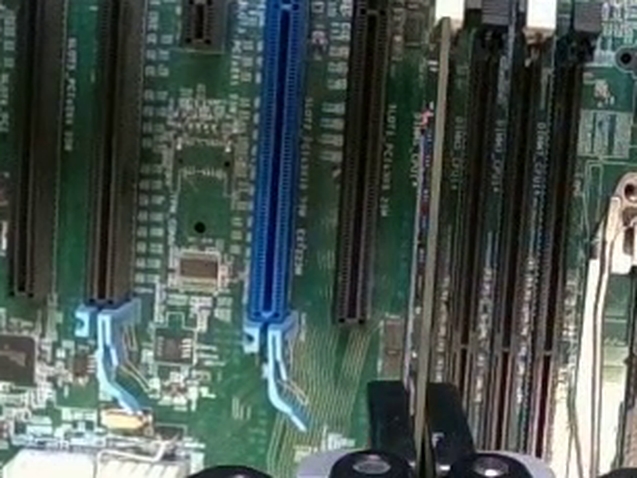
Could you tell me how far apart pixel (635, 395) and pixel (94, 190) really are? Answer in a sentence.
From pixel (635, 395) to pixel (94, 190) it is 14 cm.
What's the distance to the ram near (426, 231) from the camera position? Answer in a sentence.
The ram near (426, 231) lies at roughly 20 cm from the camera.
